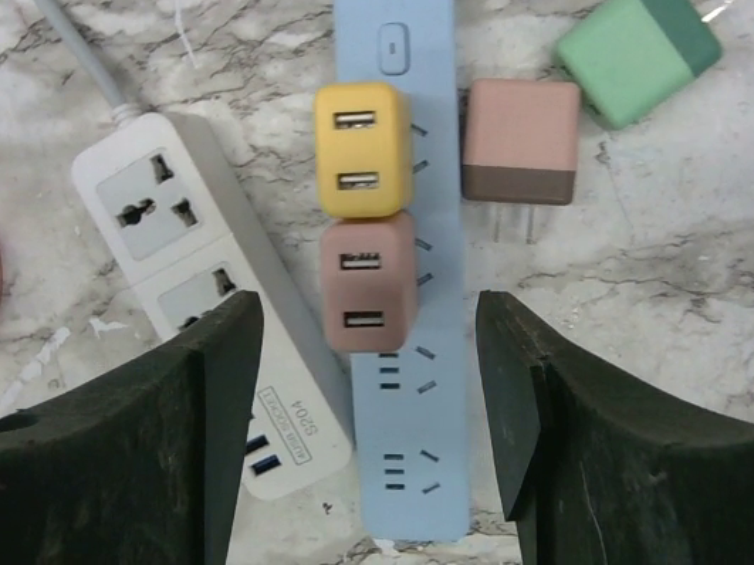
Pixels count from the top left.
A tight bounding box around the yellow adapter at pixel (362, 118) must grow to also include the green plug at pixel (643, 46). Which side edge has to be pushed outward, the right or left one?
=> right
To crop this photo so the yellow adapter stays in but the green plug is cut off, which side should I trim from, left or right?
=> right
